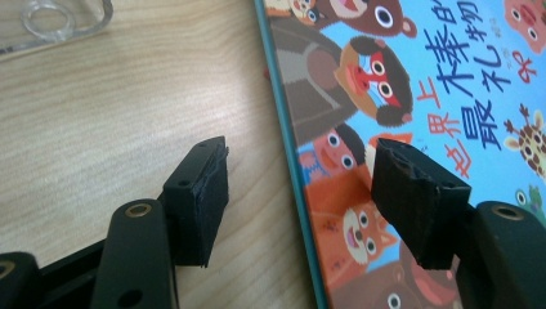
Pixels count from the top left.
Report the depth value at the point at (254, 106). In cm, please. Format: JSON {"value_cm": 12}
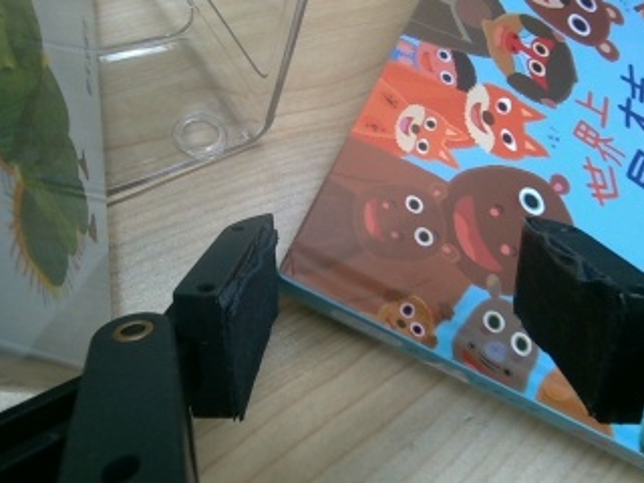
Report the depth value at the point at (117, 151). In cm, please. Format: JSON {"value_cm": 13}
